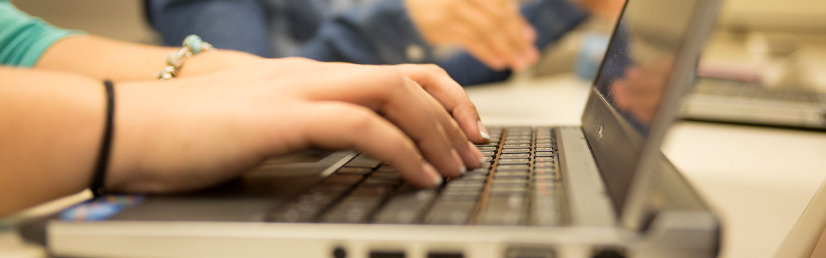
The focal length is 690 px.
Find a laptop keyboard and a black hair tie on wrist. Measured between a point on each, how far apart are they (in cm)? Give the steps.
Laptop keyboard: pixel (451, 202), depth ≈ 25.2 cm
Black hair tie on wrist: pixel (104, 143), depth ≈ 26.7 cm
Offset across the image ≈ 13.4 cm
Depth offset = 26.7 − 25.2 = 1.5 cm
Total distance = √(offset across the image² + depth offset²) = √(13.4² + 1.5²) = 13.5 cm
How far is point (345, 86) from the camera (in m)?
0.293
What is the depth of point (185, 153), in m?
0.268
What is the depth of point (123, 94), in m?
0.279
